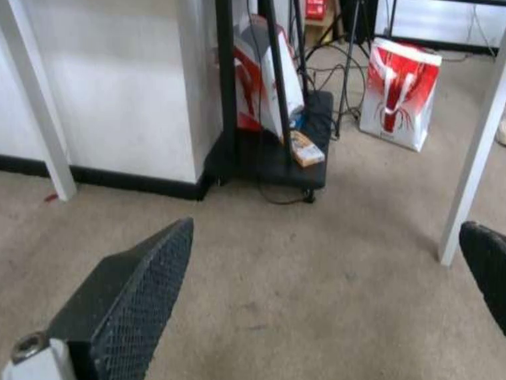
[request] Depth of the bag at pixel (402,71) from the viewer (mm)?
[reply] 1343 millimeters.
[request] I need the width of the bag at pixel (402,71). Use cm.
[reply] 28.5 centimeters.
